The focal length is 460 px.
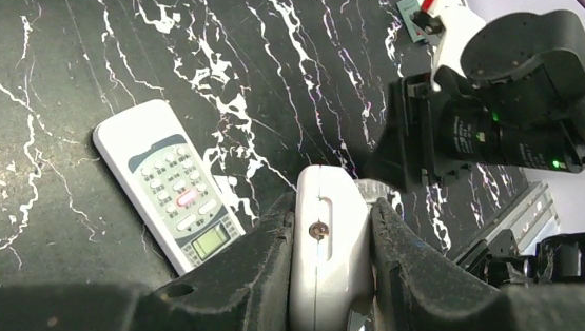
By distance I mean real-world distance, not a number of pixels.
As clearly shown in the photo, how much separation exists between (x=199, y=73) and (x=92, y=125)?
9.2 centimetres

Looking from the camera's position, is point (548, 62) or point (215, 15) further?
point (215, 15)

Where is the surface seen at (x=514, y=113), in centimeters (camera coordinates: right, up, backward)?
(14.4, 3.4, -27.9)

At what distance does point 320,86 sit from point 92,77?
21.0 cm

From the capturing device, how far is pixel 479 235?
592 millimetres

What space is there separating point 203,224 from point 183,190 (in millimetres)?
27

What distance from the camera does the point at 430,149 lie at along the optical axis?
36.4 centimetres

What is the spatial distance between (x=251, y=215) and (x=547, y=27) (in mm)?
247

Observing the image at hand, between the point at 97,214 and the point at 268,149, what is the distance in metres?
0.14

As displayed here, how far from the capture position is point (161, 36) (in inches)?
13.65

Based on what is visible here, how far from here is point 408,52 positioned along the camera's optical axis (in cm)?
56.1

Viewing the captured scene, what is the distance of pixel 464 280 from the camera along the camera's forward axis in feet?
0.26

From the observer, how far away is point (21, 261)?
268 mm

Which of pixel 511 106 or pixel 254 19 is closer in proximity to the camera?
pixel 511 106

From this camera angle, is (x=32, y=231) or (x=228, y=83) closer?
(x=32, y=231)

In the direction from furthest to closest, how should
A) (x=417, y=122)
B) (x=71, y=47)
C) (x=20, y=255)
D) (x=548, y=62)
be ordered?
(x=417, y=122), (x=71, y=47), (x=20, y=255), (x=548, y=62)

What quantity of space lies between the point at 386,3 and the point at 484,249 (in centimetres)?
34.4

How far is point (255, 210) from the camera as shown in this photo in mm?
371

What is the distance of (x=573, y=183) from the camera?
73.4 centimetres

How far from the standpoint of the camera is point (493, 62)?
0.857ft

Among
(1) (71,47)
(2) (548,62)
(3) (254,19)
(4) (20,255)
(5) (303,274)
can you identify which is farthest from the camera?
(3) (254,19)

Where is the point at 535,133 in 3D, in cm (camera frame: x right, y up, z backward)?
(16.9, 2.2, -29.8)

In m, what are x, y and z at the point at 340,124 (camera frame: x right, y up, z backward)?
(0.049, 0.041, -0.455)
